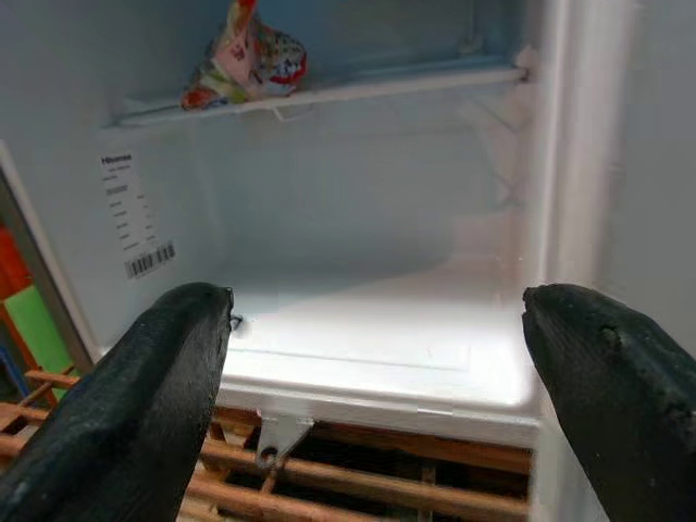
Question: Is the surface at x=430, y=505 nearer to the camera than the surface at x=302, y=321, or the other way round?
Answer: It's the surface at x=430, y=505.

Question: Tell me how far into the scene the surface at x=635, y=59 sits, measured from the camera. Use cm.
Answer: 14.3 centimetres or so.

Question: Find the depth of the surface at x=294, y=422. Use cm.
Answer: The camera is 31.5 centimetres from the surface at x=294, y=422.

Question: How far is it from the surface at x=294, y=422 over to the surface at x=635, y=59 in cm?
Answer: I get 28.4 centimetres.

